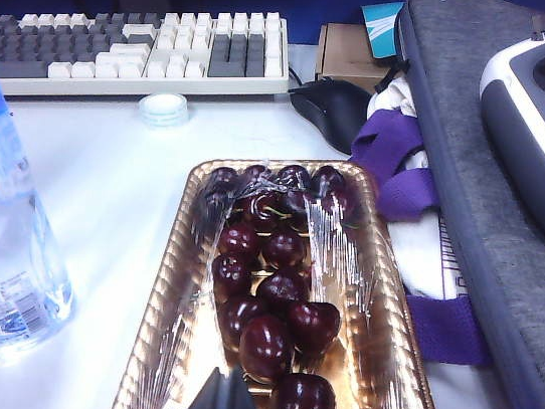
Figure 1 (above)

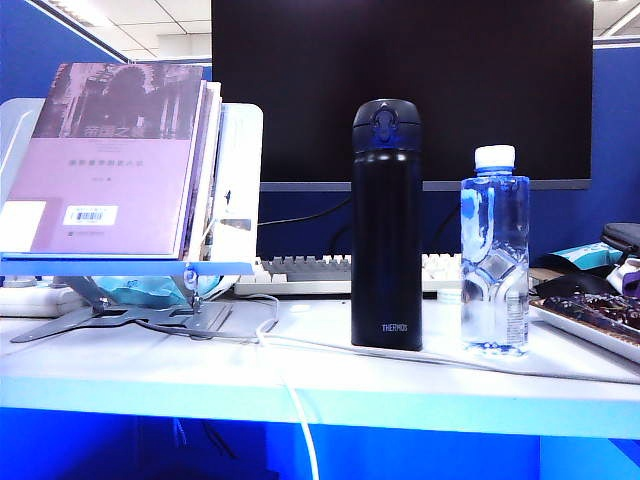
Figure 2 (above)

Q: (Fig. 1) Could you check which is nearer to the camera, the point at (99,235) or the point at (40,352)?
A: the point at (40,352)
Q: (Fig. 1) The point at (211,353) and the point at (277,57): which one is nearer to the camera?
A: the point at (211,353)
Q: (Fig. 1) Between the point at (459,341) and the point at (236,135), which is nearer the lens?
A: the point at (459,341)
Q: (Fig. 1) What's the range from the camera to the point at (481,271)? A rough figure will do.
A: roughly 22 centimeters
